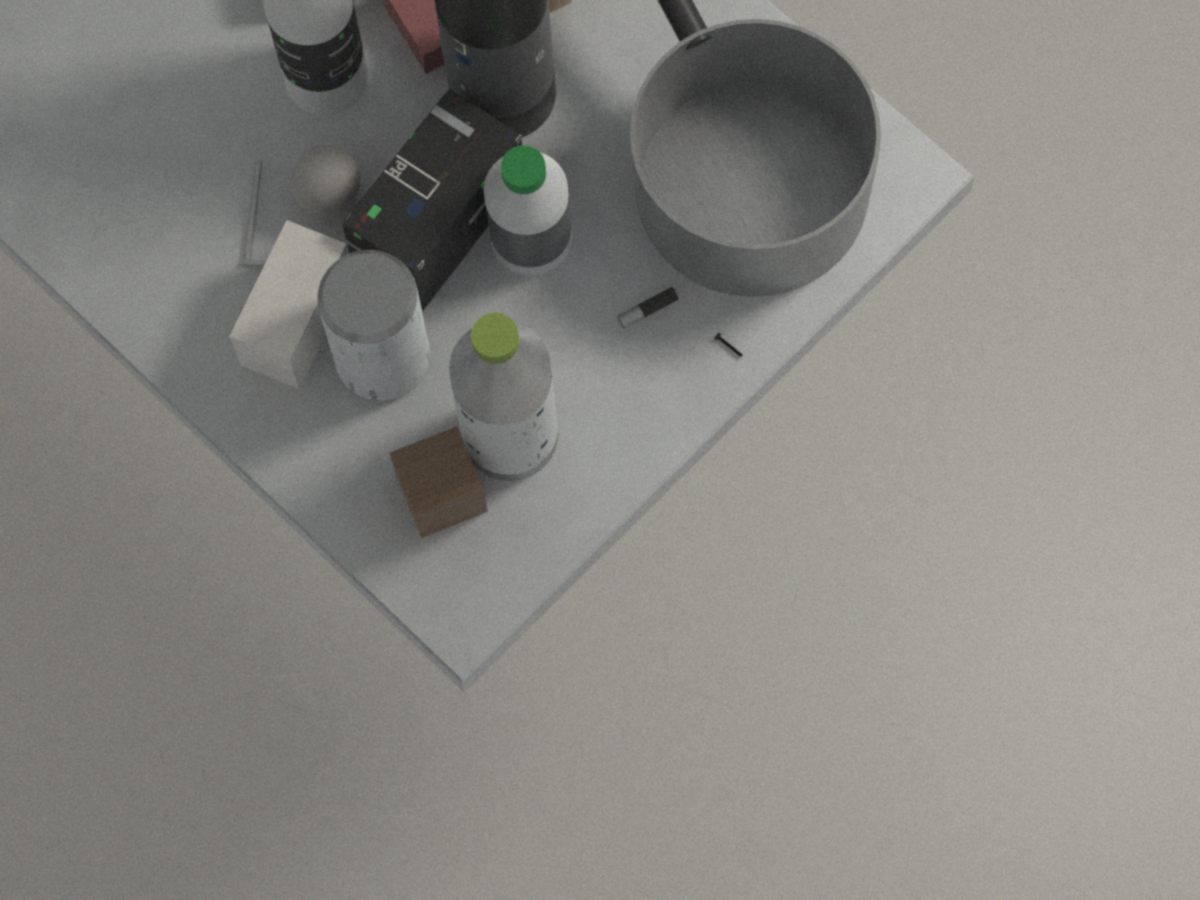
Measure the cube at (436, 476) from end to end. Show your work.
Actual size ~ 6.2 cm
Edge pixels: (422, 440), (455, 523)
Size in the image = sqrt((455 - 422)**2 + (523 - 440)**2) = 89 px
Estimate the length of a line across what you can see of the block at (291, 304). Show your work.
Actual size ~ 10.5 cm
Edge pixels: (259, 372), (325, 235)
Size in the image = sqrt((325 - 259)**2 + (372 - 235)**2) = 152 px
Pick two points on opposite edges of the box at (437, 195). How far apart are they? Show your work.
Actual size ~ 12.1 cm
Edge pixels: (392, 255), (497, 120)
Size in the image = sqrt((497 - 392)**2 + (255 - 120)**2) = 171 px
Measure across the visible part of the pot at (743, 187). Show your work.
Actual size ~ 18.9 cm
Edge pixels: (720, 291), (781, 22)
Size in the image = sqrt((781 - 720)**2 + (291 - 22)**2) = 276 px
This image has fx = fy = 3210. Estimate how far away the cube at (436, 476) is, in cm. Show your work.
Depth = focal length * actual size / size in the image = 3210 * 6.2 / 89 = 223.6 cm
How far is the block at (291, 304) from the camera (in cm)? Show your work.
Depth = focal length * actual size / size in the image = 3210 * 10.5 / 152 = 221.7 cm
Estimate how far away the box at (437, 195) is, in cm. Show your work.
Depth = focal length * actual size / size in the image = 3210 * 12.1 / 171 = 227.1 cm
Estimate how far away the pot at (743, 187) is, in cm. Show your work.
Depth = focal length * actual size / size in the image = 3210 * 18.9 / 276 = 219.8 cm
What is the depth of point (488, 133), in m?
2.199
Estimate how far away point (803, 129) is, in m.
2.272
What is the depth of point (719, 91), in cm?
228.3
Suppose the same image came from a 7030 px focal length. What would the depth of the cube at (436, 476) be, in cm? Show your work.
Depth = focal length * actual size / size in the image = 7030 * 6.2 / 89 = 489.7 cm
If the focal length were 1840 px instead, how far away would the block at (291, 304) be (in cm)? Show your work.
Depth = focal length * actual size / size in the image = 1840 * 10.5 / 152 = 127.1 cm
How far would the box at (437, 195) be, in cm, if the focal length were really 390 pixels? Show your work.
Depth = focal length * actual size / size in the image = 390 * 12.1 / 171 = 27.6 cm
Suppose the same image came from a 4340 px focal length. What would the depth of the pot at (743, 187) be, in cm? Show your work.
Depth = focal length * actual size / size in the image = 4340 * 18.9 / 276 = 297.2 cm
